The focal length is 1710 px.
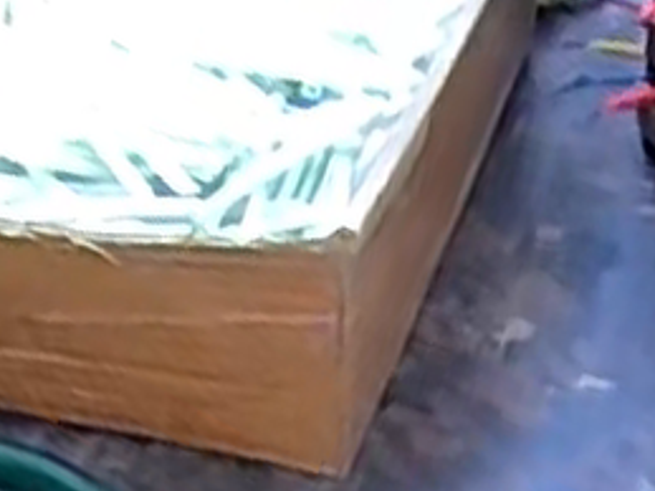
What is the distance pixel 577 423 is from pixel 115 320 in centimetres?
15.5

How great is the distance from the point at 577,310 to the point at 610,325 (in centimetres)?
1.4

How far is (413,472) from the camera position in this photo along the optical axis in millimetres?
546

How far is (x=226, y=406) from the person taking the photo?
54.4 centimetres

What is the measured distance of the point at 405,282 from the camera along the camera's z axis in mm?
594

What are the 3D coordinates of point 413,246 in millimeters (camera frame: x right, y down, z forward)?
(29, 1, 586)

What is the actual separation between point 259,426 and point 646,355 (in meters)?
0.141

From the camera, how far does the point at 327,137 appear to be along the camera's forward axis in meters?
0.583

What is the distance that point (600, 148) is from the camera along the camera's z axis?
27.64 inches

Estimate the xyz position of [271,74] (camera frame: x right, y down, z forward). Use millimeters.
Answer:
(-20, -59, 595)

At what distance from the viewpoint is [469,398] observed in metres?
0.576

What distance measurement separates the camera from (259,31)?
619 mm

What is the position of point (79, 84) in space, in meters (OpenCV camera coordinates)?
(-0.083, -0.054, 0.568)

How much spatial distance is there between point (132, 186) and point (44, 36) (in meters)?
0.097

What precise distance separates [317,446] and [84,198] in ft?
0.353

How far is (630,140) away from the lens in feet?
2.322

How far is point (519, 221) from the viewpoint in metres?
0.663
